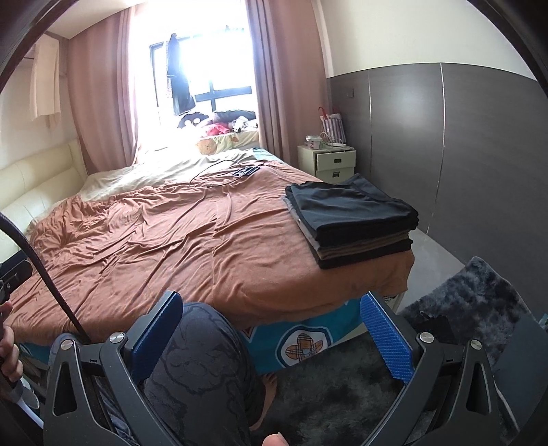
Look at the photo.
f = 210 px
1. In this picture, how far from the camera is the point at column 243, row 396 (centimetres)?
27.7 cm
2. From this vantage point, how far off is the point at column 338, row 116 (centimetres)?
201.9 cm
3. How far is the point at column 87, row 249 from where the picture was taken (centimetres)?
64.7 cm
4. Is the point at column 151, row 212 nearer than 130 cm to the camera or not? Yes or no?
yes
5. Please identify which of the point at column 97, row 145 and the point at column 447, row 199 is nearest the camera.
the point at column 447, row 199
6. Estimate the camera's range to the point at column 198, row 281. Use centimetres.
46.1 cm
